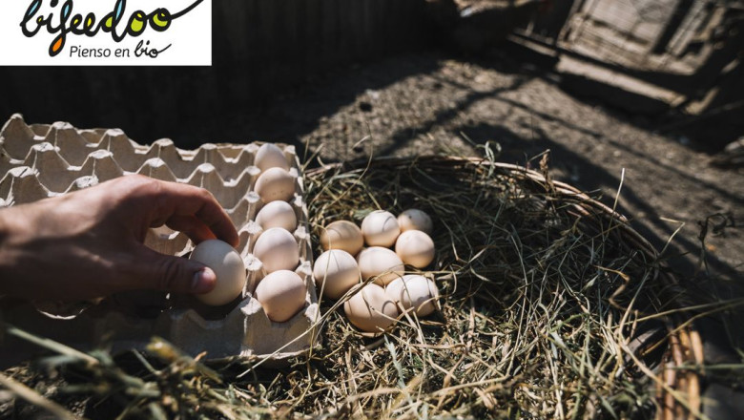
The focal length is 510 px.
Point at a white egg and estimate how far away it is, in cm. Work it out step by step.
Pixel: (221, 269)
Endpoints: (212, 240), (229, 302)
Size in pixels = sqrt((229 - 212)^2 + (302 - 240)^2) = 64 px
Actual size ≈ 5.1 cm
Depth = focal length * actual size / size in pixels = 510 * 5.1 / 64 = 40.6 cm
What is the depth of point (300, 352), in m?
0.40
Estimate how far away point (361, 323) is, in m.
0.45
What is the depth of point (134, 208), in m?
0.36
